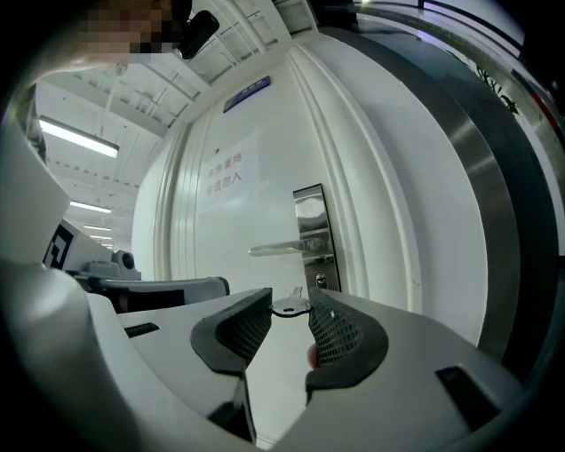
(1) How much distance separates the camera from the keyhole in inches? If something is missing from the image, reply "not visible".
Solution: Roughly 9.7 inches.
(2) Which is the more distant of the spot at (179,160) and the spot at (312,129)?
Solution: The spot at (179,160).
